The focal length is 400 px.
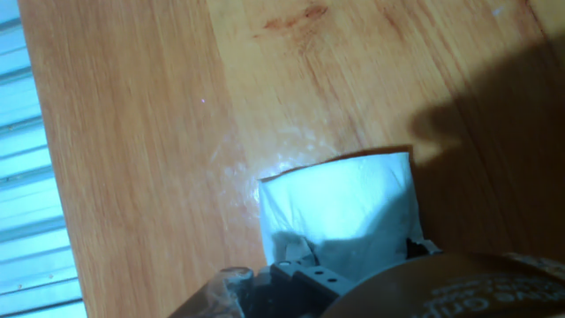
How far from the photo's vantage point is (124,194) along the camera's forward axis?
0.33 metres

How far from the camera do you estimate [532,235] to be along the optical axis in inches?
11.47

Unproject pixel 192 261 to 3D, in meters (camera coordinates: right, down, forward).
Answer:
(-0.078, 0.081, 0.326)

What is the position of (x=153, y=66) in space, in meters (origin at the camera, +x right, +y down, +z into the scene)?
(-0.112, -0.079, 0.332)

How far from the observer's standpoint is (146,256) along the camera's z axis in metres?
0.33

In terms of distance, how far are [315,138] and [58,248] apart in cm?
23.9

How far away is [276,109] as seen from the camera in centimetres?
31.7

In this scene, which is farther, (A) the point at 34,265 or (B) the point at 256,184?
(A) the point at 34,265

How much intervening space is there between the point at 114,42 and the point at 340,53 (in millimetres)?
189

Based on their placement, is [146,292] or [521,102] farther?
[146,292]

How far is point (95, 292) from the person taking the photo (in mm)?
337

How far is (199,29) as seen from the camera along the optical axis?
0.33 meters

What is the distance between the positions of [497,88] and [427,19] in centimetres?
7.3

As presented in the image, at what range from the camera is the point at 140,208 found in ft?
1.09

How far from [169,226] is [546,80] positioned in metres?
0.31

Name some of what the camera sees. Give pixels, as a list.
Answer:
- roll (340,213)

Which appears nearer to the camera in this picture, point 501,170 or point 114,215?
point 501,170

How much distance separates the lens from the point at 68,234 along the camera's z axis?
341 mm
